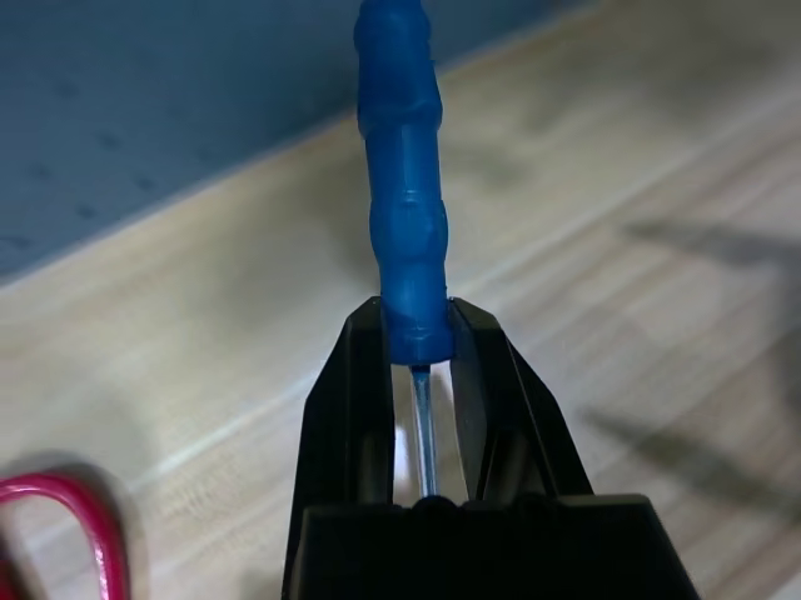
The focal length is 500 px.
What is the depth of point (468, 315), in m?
0.120
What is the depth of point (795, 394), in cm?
18.0
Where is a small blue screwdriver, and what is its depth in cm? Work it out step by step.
Position in the image: (404, 188)
Edges: (374, 249), (446, 245)
Size in the image = sqrt((446 - 374)^2 + (249 - 245)^2) = 72 px
Actual size ≈ 1.9 cm
Distance from the camera = focal length * actual size / size in the image = 500 * 1.9 / 72 = 13.2 cm
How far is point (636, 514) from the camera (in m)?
0.061
